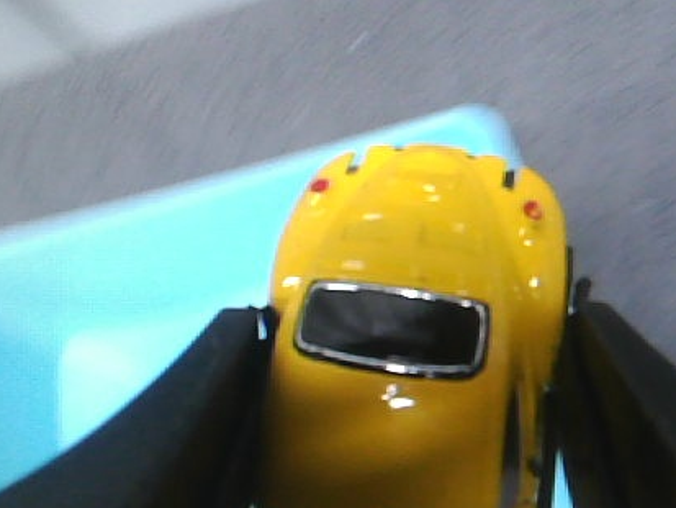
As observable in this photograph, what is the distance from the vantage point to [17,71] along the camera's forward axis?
19.33 inches

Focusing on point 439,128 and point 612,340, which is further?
point 439,128

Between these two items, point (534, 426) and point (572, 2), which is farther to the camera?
point (572, 2)

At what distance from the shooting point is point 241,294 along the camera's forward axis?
1.288 ft

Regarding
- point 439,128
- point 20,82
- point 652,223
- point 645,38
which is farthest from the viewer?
point 20,82

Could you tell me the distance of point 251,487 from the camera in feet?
0.365

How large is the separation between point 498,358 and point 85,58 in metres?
0.439

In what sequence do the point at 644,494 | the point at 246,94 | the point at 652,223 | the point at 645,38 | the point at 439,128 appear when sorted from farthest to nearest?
the point at 246,94 > the point at 645,38 > the point at 652,223 > the point at 439,128 > the point at 644,494

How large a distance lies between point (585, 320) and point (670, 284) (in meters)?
0.274

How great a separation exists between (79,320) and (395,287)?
0.308 m

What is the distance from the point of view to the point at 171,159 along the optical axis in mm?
443

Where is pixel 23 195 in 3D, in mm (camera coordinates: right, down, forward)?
(-170, -33, 457)

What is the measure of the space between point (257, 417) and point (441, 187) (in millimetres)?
41

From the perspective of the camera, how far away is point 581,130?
39.4 cm

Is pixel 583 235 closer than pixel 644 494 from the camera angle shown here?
No

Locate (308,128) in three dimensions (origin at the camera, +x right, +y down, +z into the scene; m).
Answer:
(-0.016, -0.067, 0.431)

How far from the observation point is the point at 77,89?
0.479 m

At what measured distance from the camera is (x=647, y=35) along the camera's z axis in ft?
1.325

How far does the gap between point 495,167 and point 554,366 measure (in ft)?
0.101

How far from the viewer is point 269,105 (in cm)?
44.3

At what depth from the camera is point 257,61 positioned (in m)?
0.457

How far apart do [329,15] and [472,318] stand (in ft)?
1.253

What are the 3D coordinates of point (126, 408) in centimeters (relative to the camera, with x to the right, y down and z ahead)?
(-2.3, 1.6, 9.2)
